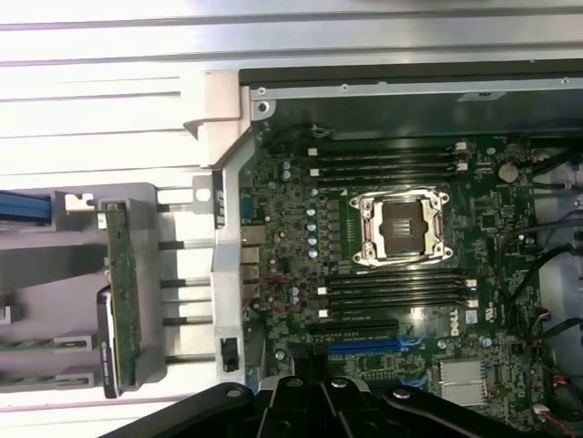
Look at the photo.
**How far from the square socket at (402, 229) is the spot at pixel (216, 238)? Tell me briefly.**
Best guess: 0.21 meters.

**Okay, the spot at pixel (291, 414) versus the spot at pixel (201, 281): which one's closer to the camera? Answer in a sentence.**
Pretty sure it's the spot at pixel (291, 414).

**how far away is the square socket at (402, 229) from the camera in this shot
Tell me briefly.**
Somewhere near 0.36 meters.

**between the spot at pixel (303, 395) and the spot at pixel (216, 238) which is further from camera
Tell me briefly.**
The spot at pixel (216, 238), I'd say.

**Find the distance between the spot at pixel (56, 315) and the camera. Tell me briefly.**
Roughly 0.36 meters from the viewpoint.

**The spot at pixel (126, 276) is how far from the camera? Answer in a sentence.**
The camera is 0.32 meters from the spot at pixel (126, 276).

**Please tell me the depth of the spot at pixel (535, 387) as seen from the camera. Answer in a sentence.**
I'd say 0.37 meters.

